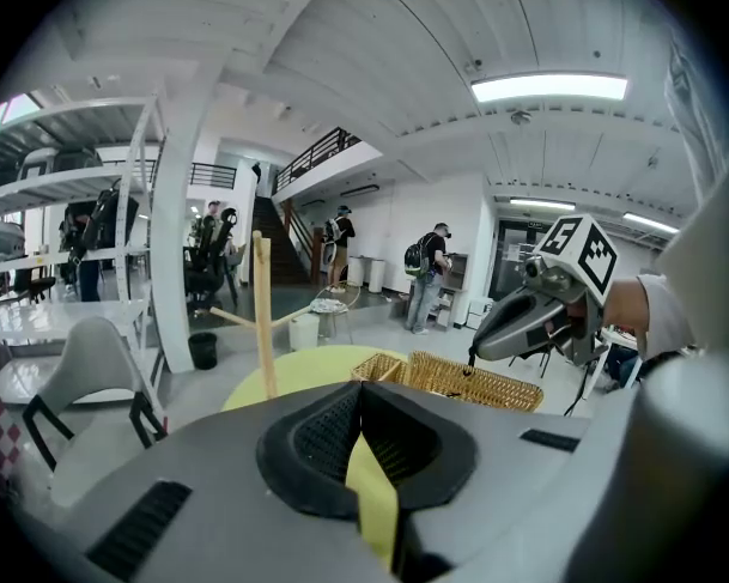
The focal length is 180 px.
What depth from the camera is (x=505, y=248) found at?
4348mm

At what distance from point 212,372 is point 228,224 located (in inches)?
55.91

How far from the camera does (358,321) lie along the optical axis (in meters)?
2.691

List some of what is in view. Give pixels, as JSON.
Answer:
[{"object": "wicker lid", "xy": [483, 384]}]

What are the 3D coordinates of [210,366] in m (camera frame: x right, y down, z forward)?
(-1.345, 0.664, 1.214)

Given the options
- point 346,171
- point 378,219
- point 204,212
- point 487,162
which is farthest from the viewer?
point 204,212

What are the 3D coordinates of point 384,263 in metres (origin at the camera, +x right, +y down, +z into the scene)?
(0.428, -0.579, 3.755)

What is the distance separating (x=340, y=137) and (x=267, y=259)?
4689 millimetres

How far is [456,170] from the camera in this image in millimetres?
2840

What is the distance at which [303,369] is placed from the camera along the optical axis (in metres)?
0.482

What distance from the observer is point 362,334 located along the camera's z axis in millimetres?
2509

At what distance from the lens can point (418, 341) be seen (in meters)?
2.485

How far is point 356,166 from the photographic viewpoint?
9.409ft

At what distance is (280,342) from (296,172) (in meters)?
5.477

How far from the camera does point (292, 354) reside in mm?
542

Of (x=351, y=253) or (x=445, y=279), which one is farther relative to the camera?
(x=351, y=253)

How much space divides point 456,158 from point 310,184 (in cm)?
321.9

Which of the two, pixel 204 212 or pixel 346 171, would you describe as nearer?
pixel 346 171
